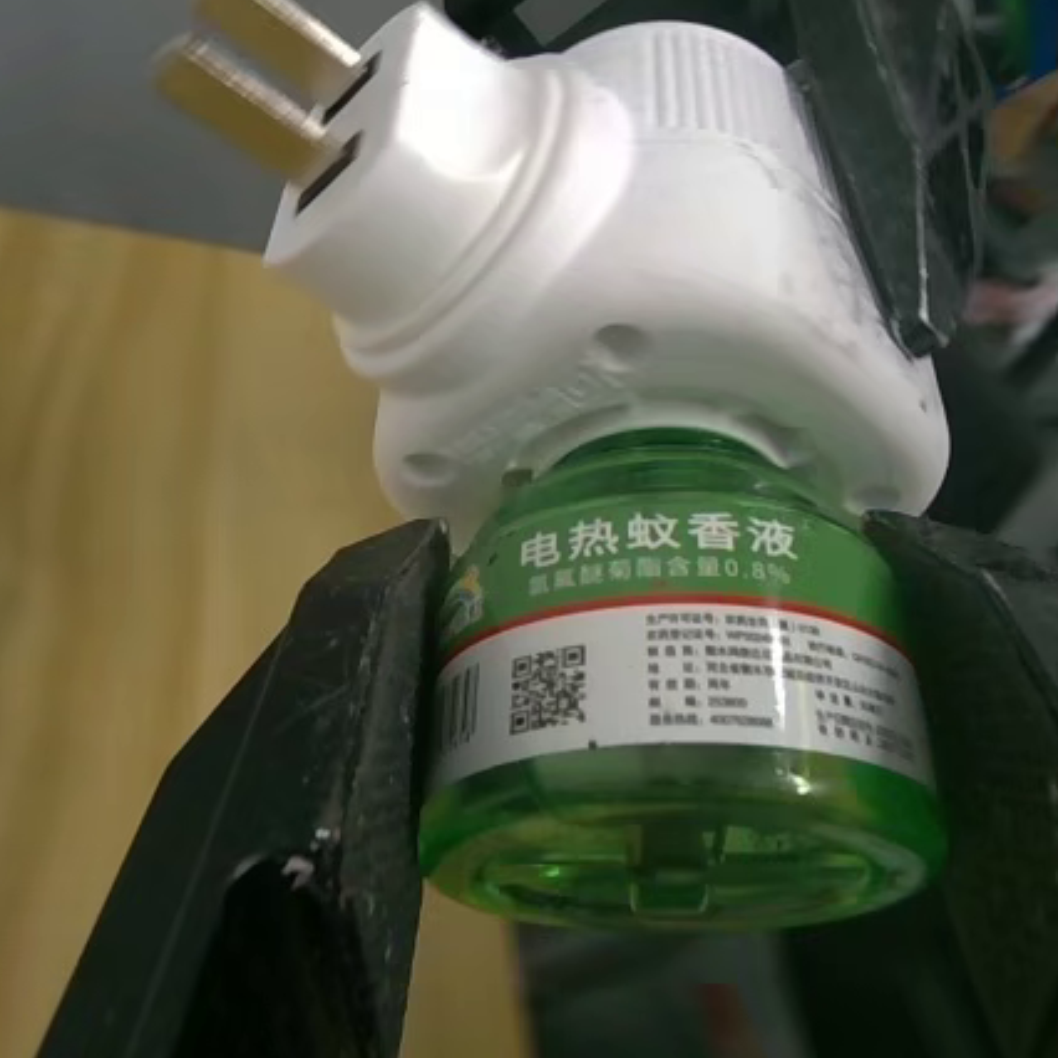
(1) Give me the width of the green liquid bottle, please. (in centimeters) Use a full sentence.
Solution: A grasp on the green liquid bottle requires a jaw opening of about 3.7 cm.
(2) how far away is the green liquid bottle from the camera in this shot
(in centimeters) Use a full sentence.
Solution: The depth of the green liquid bottle is 6.5 cm.
